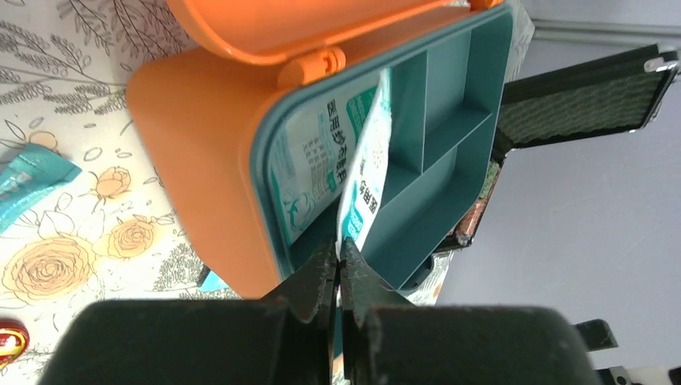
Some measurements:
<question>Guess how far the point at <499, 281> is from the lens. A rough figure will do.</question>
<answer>75 cm</answer>
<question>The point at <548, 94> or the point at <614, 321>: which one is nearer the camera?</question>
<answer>The point at <548, 94></answer>
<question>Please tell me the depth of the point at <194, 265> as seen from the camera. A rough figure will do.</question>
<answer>26 cm</answer>
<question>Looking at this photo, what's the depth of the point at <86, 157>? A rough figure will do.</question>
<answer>18 cm</answer>
